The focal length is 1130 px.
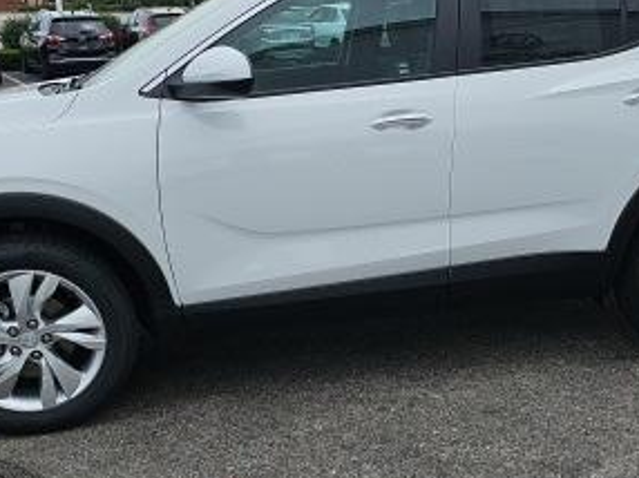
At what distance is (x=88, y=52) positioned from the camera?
2465 cm

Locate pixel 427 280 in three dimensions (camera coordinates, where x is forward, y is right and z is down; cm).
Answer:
(455, 44, 17)

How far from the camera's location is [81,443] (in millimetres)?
4264

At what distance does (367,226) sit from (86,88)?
1195 mm

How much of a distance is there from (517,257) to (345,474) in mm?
1276

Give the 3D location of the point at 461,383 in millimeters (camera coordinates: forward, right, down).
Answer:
(4734, 598, 608)

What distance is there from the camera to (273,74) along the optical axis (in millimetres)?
4374

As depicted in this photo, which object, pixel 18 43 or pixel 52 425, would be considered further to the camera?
pixel 18 43

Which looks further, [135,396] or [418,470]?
[135,396]

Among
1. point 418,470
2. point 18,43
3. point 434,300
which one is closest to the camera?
point 418,470

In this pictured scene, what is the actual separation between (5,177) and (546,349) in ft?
8.11

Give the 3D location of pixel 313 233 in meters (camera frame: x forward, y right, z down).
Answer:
(4.41, -0.02, -0.02)

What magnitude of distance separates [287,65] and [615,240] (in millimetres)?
1572

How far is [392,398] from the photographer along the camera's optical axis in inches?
181

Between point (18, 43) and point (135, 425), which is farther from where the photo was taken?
point (18, 43)

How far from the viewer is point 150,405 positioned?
15.2ft

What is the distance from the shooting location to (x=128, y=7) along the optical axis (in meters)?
58.5

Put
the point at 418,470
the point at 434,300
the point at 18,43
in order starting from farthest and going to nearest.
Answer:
1. the point at 18,43
2. the point at 434,300
3. the point at 418,470

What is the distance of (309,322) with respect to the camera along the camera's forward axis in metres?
4.52

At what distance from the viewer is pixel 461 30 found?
14.9 feet

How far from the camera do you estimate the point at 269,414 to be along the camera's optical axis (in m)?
4.49

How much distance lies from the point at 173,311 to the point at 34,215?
24.6 inches

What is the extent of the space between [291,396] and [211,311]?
0.55 metres
